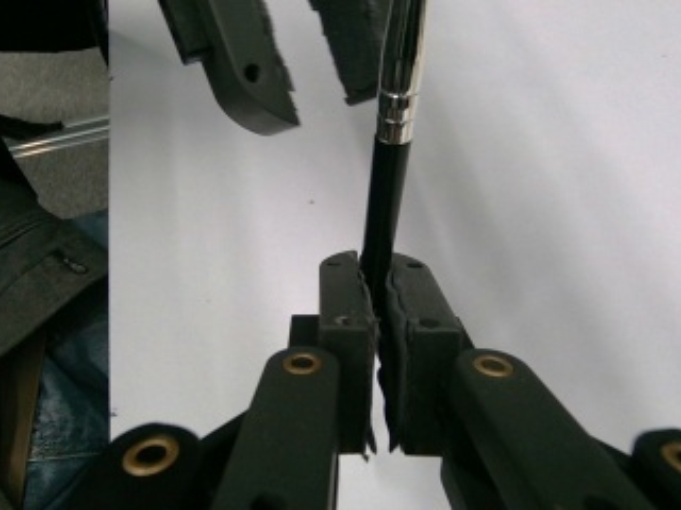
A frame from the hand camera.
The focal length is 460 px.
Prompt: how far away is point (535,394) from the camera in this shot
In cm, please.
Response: about 6.8 centimeters

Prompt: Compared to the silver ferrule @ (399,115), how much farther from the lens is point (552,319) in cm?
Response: about 10.7 centimeters

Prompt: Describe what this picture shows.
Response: A black gripper with brass-colored rings at its joints holds a slim black and silver tool over a white surface, with two dark jaw-like pieces at the top and some clothing and grey floor visible on the left.

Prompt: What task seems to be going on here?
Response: A gripper is holding a slim black and silver tool above a white surface, perhaps passing it to or taking it from another gripper.

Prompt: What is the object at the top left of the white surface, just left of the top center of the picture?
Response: It looks like a dark finger of another gripper, with a rounded end and a small hole in it.

